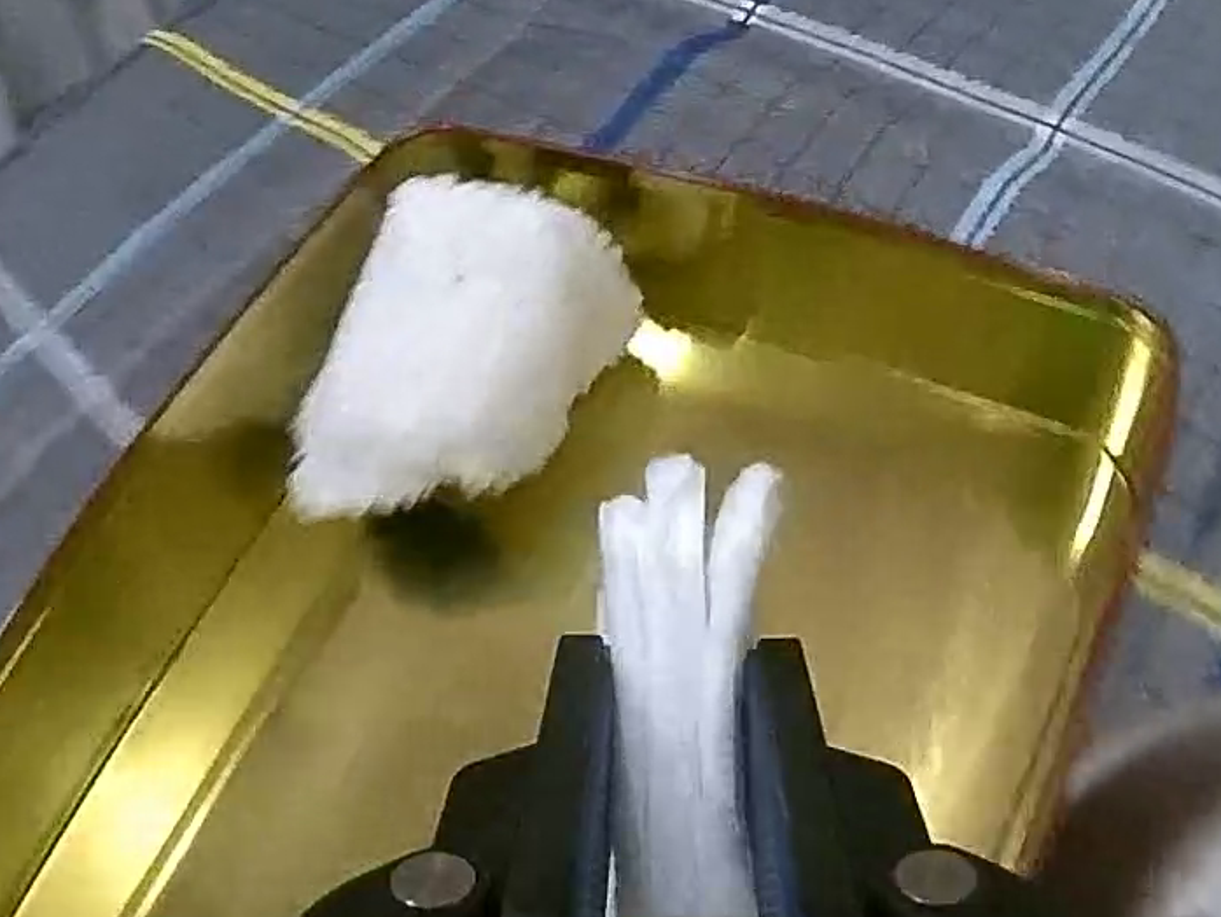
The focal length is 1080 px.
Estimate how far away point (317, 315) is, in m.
0.225
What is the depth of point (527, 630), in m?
0.211
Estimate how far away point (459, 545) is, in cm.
22.5
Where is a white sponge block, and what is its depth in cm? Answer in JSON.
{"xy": [497, 301], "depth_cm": 20.4}
